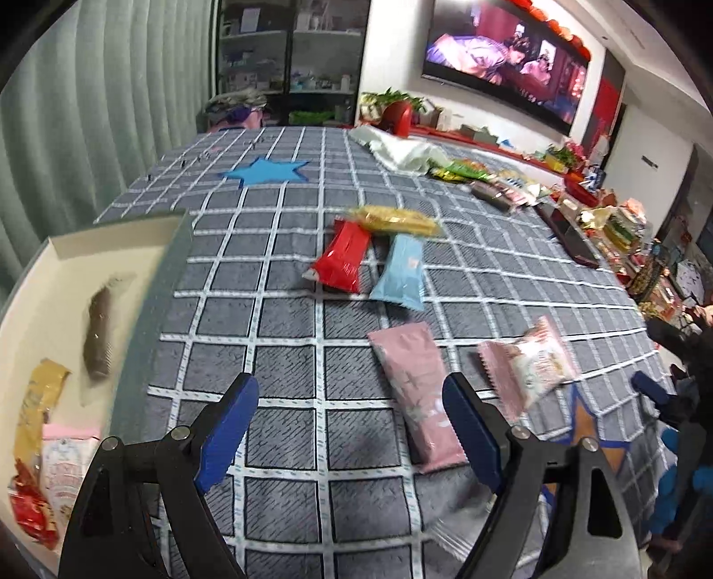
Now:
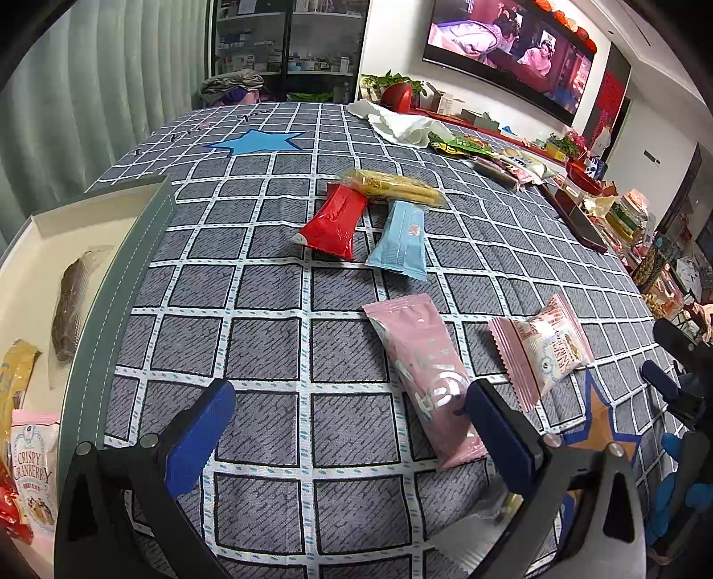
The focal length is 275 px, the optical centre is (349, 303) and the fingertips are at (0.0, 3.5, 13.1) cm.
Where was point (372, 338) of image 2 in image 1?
[377, 362]
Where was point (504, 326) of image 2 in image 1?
[492, 348]
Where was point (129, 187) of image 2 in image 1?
[147, 218]
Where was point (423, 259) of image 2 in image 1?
[420, 290]
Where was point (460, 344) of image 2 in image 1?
[452, 366]
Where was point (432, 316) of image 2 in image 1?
[427, 342]
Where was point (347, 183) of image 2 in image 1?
[353, 219]
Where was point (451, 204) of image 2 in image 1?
[448, 233]
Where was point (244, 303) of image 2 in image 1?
[265, 332]
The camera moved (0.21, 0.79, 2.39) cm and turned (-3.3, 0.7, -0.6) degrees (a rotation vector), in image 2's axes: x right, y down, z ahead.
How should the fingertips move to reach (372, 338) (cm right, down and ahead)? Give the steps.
In image 1: (377, 362)
Lens distortion: small
With the camera's turn undone = (377, 362) rotated by (3.3, -0.7, 0.6) degrees = (373, 346)
Disparity in y = 346 − 338 = 8 px, too small to triangulate
Depth by eye ≈ 13.6 cm
Right of the camera = (x − centre x) × depth ÷ focal length = (372 − 349) × 13.6 ÷ 275 = 1.1 cm
Down from the camera = (y − centre y) × depth ÷ focal length = (338 − 303) × 13.6 ÷ 275 = 1.7 cm
From the fingertips = (right, down, depth) − fingertips = (1.1, 1.7, 13.6) − (0.0, 3.5, 13.1) = (1.1, -1.8, 0.5) cm
Between the fingers? maybe
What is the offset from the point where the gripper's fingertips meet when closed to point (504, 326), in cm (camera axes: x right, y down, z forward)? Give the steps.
In image 1: (492, 348)
Lens distortion: noticeable, but triangulation still works here
With the camera's turn undone = (492, 348) rotated by (3.3, -0.7, 0.6) degrees = (486, 333)
Disparity in x = 486 − 504 = -18 px
Pixels from centre = 486 − 349 = 137 px
Depth = (focal length × move right − pixels from centre × move ahead) ÷ disparity = (275 × 0.21 − 137 × 2.39) ÷ (-18) = (57.75 − 327.43) ÷ (-18) = -269.68 ÷ (-18) = 15.0 cm
Right of the camera ≈ 9.6 cm
Down from the camera ≈ 1.4 cm
From the fingertips = (right, down, depth) − fingertips = (9.6, 1.4, 15.0) − (0.0, 3.5, 13.1) = (9.6, -2.1, 1.9) cm
Between the fingers? no
